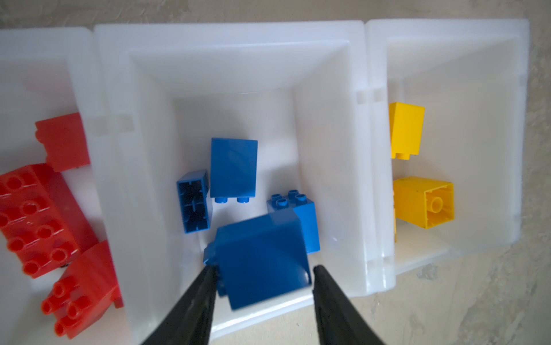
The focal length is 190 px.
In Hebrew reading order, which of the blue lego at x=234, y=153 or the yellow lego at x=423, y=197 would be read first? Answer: the yellow lego
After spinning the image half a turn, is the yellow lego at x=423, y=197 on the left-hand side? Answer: yes
